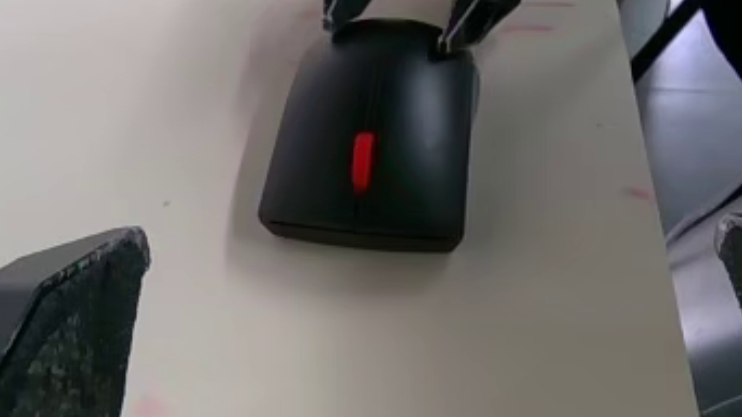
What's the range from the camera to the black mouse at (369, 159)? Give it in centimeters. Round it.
25
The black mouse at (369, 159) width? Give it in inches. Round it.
2
